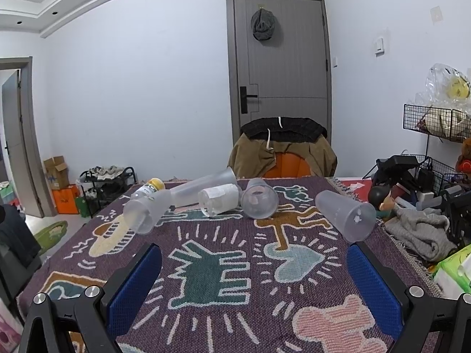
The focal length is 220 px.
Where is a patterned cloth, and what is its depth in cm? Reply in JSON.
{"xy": [253, 310], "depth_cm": 27.6}
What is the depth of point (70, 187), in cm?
192.9
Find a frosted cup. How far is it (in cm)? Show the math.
Location: (185, 194)
Endpoints: (172, 199), (235, 176)
Apparent span = sqrt((235 - 172)^2 + (199 - 176)^2) = 67 px
Real span ≈ 18.6 cm
Depth = focal length * real span / apparent span = 220 * 18.6 / 67 = 61.1 cm
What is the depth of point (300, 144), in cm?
120.8
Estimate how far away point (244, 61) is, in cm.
168.1
